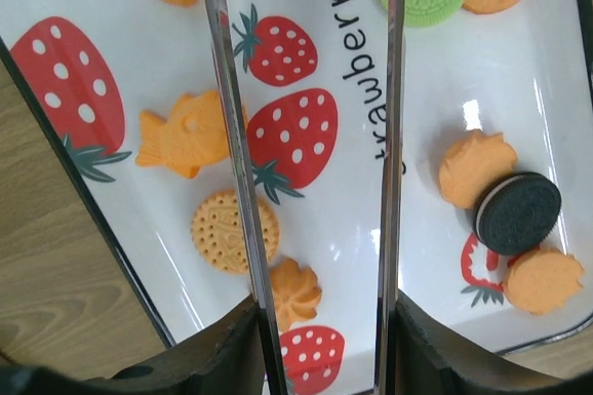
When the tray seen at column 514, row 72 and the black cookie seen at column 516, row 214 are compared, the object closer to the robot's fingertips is the black cookie.
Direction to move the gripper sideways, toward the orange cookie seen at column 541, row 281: right.
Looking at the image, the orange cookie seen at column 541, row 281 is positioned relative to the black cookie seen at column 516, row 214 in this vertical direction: down.
